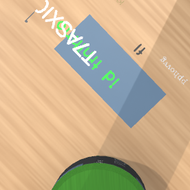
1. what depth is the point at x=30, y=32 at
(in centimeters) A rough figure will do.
32 cm
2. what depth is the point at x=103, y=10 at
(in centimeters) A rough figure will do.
31 cm
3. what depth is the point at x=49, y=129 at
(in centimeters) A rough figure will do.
32 cm
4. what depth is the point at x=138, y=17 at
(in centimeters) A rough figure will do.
31 cm
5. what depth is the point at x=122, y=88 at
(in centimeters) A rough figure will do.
31 cm
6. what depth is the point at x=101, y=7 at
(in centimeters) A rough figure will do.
31 cm
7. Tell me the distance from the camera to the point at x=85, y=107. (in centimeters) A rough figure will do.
32 cm
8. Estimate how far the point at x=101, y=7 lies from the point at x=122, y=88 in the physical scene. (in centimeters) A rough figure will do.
7 cm
